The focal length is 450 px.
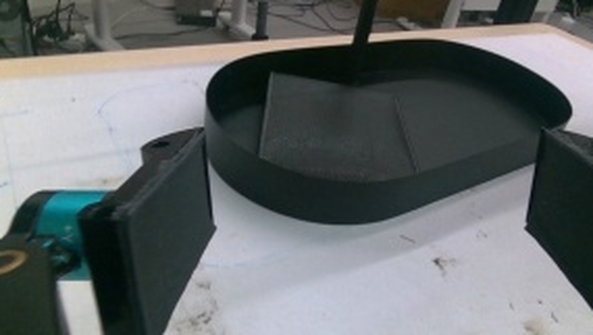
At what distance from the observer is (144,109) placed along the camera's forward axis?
1.005ft

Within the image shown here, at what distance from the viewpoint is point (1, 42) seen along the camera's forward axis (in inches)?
53.72

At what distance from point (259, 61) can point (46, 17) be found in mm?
1751

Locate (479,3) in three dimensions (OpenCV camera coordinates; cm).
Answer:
(85.4, -76.7, 201.3)

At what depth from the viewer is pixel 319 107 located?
0.309m

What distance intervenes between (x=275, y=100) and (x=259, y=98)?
2.9 cm

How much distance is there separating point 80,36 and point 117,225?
1.895 m

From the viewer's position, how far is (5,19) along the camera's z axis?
1.341 m

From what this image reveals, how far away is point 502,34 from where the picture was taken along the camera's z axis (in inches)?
24.08

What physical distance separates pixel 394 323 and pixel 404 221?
2.67 inches

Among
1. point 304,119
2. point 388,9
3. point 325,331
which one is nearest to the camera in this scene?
point 325,331

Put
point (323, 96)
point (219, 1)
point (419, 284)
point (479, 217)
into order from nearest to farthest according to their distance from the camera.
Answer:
1. point (419, 284)
2. point (479, 217)
3. point (323, 96)
4. point (219, 1)

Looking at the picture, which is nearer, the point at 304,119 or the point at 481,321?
the point at 481,321

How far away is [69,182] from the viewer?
241 millimetres

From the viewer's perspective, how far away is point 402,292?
0.209 m

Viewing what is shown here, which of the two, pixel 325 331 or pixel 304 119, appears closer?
pixel 325 331

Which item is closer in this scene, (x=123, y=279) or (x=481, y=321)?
(x=123, y=279)

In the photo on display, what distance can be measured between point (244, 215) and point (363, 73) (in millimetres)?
194

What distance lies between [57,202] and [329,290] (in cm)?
14.5

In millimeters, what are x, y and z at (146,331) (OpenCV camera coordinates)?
(-24, 27, 77)

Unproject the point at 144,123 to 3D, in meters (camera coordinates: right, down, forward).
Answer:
(-0.095, -0.028, 0.291)

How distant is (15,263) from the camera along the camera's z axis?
2.53 inches

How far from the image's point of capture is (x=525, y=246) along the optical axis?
0.800ft
